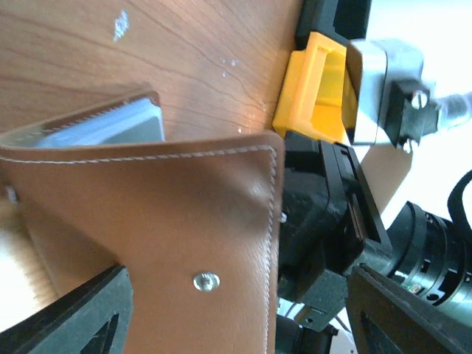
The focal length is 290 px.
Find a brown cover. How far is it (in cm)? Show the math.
Pixel: (172, 210)
Edge pixels: (26, 223), (277, 223)
Apparent size = 277 - 26 = 251 px
True size ≈ 7.8 cm
Depth = focal length * true size / apparent size = 290 * 7.8 / 251 = 9.0 cm
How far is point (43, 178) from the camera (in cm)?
8.1
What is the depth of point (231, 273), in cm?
9.4
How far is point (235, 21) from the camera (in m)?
0.208
